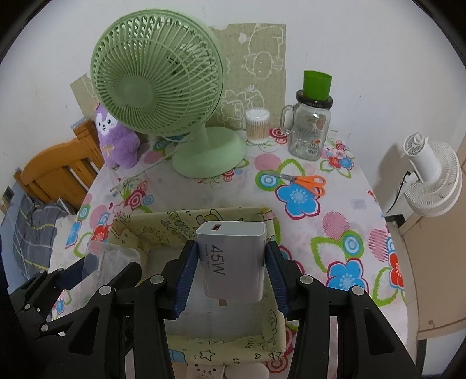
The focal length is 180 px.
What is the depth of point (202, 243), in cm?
11.2
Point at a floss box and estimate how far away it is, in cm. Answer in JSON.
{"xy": [108, 256], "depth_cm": 13.6}
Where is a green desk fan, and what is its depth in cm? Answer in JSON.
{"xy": [157, 87], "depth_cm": 17.3}
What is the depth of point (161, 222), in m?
0.201
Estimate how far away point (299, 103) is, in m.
0.284
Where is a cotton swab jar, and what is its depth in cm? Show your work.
Pixel: (257, 124)
Opposite edges: (245, 126), (269, 126)
Size in pixels = 269 − 245 = 24 px
True size ≈ 5.3 cm
Distance = focal length × true size / size in pixels = 180 × 5.3 / 24 = 39.8 cm
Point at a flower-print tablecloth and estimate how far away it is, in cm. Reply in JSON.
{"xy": [335, 222], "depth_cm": 26.7}
